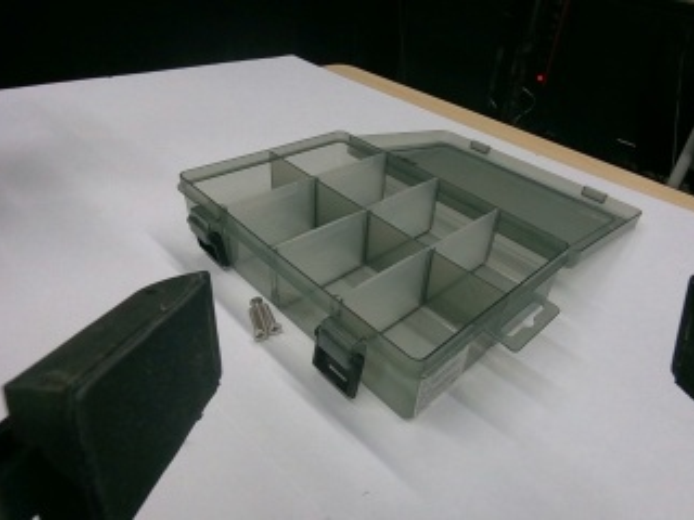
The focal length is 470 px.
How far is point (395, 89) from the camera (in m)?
0.626
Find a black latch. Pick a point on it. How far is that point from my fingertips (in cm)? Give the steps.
Where the fingertips would meet: pixel (441, 295), depth ≈ 11.2 cm
Black latch: pixel (337, 358), depth ≈ 20.4 cm
Ahead = object depth − fingertip depth = 20.4 − 11.2 = 9.2 cm
Right of the fingertips ≈ -3.8 cm
Down from the fingertips ≈ 3.4 cm
Distance = √(ahead² + right² + down²) = √(9.2² + (-3.8)² + 3.4²) = 10.5 cm
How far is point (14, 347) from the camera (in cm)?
21.6
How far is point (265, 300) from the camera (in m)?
0.260
